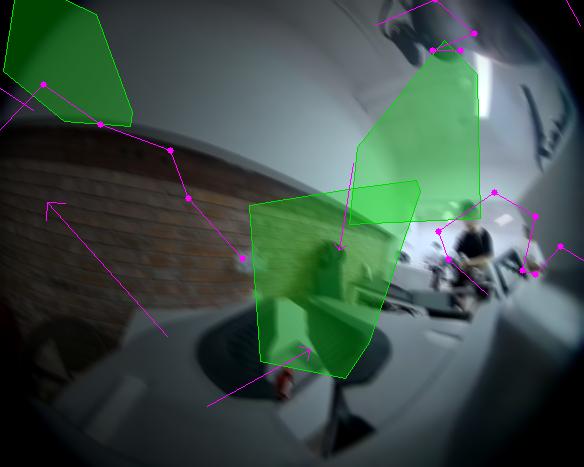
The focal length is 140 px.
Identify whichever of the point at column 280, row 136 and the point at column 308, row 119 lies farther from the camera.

The point at column 308, row 119

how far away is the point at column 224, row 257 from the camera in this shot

~59.0cm

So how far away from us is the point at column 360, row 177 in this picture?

~110.0cm

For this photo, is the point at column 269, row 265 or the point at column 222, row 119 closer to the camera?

The point at column 222, row 119

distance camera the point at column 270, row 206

~72.7cm

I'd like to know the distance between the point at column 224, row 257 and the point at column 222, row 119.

~58.5cm

